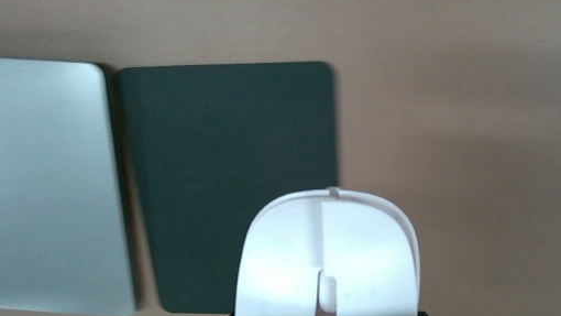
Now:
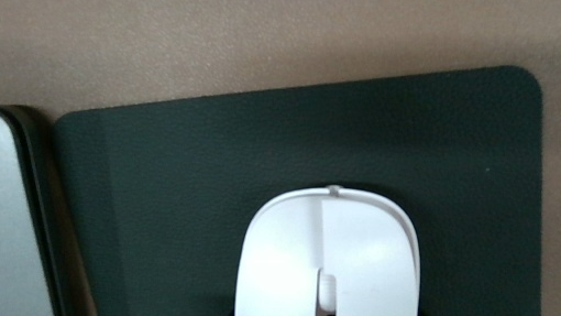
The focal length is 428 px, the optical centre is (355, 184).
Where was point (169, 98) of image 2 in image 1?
[166, 66]
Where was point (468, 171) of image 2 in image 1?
[300, 109]
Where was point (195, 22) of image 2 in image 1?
[179, 32]
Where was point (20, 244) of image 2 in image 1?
[98, 127]
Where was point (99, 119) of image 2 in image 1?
[134, 73]
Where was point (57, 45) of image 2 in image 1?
[117, 38]
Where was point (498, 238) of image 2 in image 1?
[316, 142]
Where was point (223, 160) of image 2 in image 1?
[190, 96]
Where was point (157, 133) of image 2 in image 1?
[160, 82]
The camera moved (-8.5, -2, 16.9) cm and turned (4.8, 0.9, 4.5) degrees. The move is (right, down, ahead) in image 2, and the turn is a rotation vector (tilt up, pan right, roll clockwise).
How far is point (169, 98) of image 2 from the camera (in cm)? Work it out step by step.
In image 1: (166, 66)
Lens distortion: small
With the camera's turn undone = (166, 66) rotated by (-4.8, -0.9, -4.5) degrees = (154, 118)
Disparity in y = 118 - 98 = 20 px
Pixels from centre = 118 - 184 = -66 px
Depth = (focal length · move down - pixels from centre · move ahead) / disparity = (428 · (-2) - (-66) · 16.9) / 20 = (-856 - (-1115.4)) / 20 = 259.4 / 20 = 13.0 cm
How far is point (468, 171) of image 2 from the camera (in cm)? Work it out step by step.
In image 1: (300, 109)
Lens distortion: small
With the camera's turn undone = (300, 109) rotated by (-4.8, -0.9, -4.5) degrees = (290, 150)
Disparity in x = 290 - 468 = -178 px
Pixels from centre = 290 - 355 = -65 px
Depth = (focal length · move right - pixels from centre · move ahead) / disparity = (428 · (-8.5) - (-65) · 16.9) / (-178) = (-3638 - (-1098.5)) / (-178) = -2539.5 / (-178) = 14.3 cm
